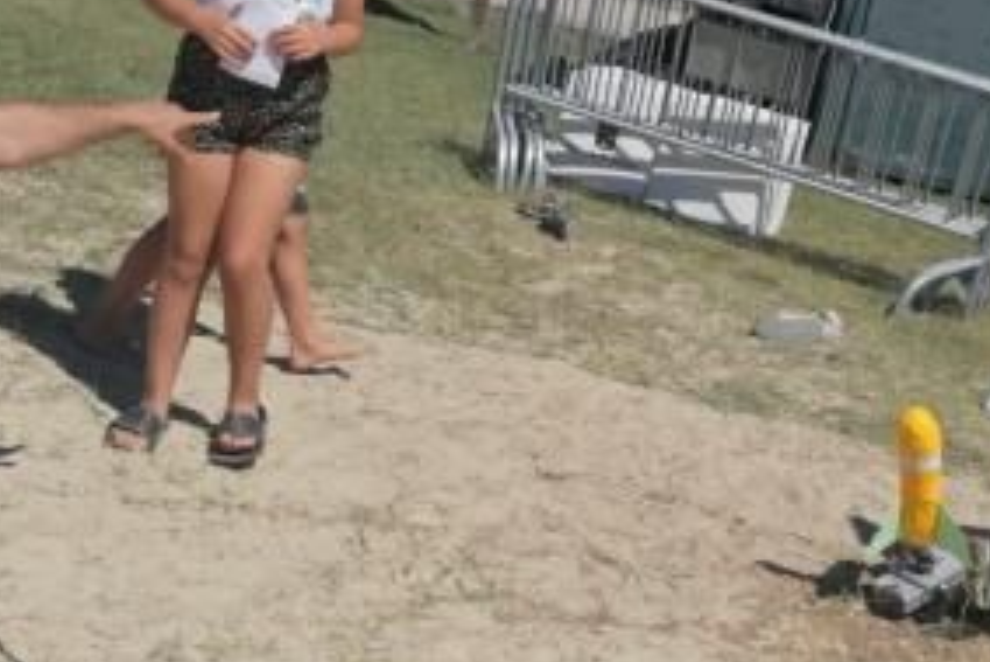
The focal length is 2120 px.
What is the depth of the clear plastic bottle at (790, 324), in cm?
835.5
